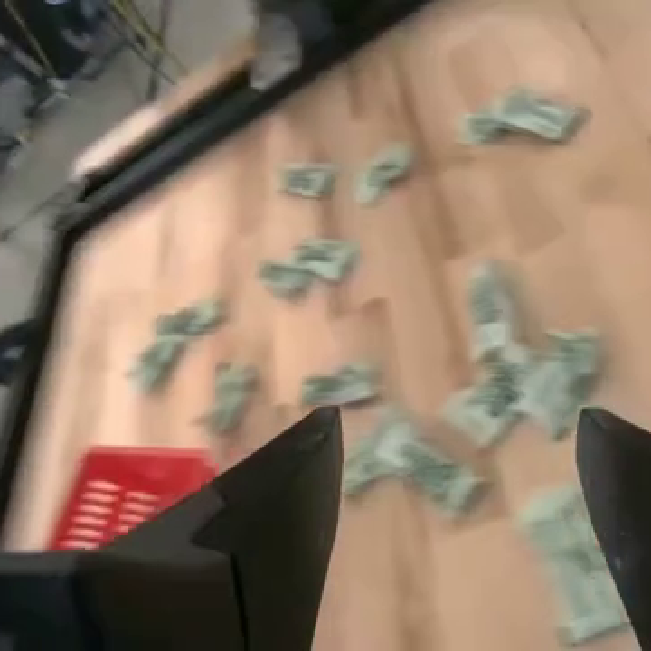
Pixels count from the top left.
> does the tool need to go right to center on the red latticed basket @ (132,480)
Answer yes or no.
No.
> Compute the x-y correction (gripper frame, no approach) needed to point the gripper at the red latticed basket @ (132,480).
7.2in left, then 6.1in down.
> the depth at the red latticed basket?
14.3in.
